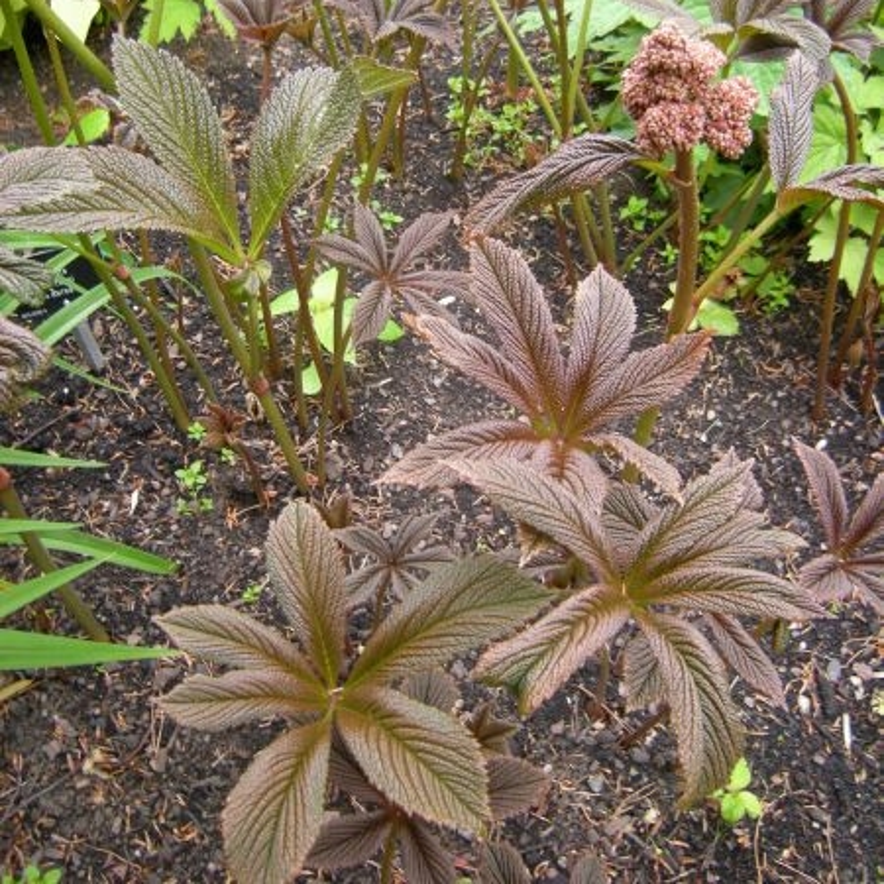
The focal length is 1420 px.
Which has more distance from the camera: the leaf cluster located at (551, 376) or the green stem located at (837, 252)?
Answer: the green stem
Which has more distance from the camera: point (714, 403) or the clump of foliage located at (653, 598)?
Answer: point (714, 403)
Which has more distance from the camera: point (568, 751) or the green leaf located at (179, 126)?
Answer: point (568, 751)
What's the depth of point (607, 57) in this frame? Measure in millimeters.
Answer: 2860 millimeters
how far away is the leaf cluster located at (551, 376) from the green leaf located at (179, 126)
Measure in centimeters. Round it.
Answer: 45 centimeters
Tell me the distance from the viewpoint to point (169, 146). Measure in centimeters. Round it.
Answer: 142 centimeters
